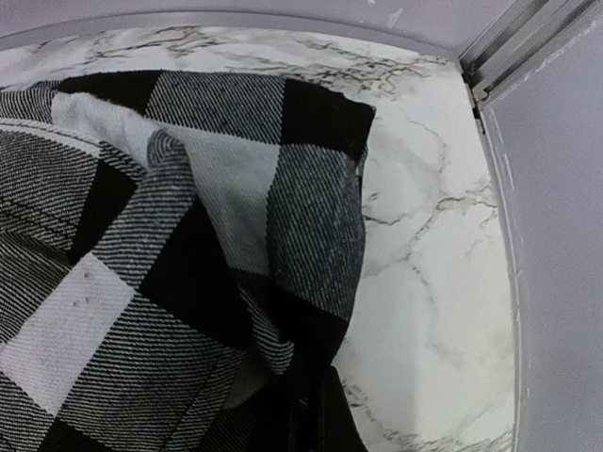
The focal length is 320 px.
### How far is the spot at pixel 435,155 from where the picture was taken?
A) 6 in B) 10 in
A

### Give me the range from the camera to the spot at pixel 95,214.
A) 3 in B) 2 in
A

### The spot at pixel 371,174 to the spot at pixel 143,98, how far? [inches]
4 in

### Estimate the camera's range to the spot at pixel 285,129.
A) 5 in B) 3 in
B

